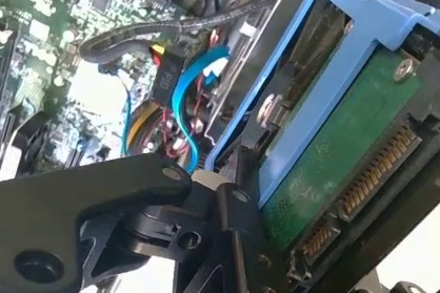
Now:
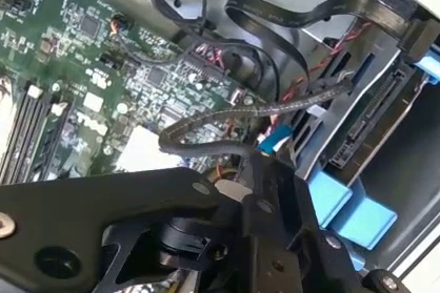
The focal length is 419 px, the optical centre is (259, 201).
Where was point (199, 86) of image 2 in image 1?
[144, 13]
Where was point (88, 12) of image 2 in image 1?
out of view
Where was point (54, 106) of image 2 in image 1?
out of view
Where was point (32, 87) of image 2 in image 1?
out of view
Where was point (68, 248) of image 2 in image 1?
on the gripper
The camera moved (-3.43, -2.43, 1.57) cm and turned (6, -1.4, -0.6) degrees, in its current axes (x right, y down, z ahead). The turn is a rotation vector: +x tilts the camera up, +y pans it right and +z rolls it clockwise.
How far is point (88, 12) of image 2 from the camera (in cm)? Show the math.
Same point in image 1: out of view, so can't triangulate
Depth by eye ~ 30.8 cm
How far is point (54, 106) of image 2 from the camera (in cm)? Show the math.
Same point in image 1: out of view, so can't triangulate
Depth by eye ~ 32.2 cm
